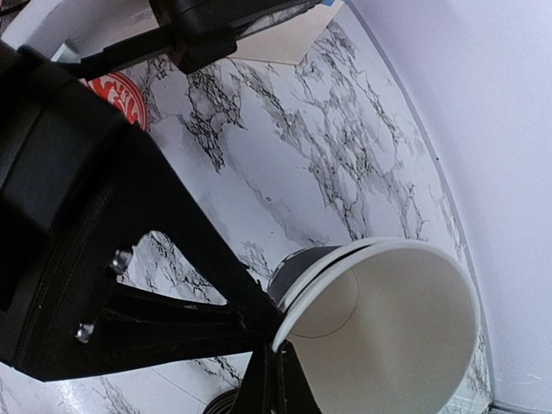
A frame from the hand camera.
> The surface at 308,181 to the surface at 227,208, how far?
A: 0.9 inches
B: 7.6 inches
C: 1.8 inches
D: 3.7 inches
D
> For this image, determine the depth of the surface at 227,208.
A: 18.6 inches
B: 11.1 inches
B
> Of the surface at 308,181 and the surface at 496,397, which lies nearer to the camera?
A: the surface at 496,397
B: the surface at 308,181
B
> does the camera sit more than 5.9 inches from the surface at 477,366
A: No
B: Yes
B
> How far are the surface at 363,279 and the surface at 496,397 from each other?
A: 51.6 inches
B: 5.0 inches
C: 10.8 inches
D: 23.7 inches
D
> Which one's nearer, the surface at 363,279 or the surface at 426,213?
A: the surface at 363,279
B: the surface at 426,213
A
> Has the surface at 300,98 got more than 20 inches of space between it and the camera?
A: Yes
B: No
B
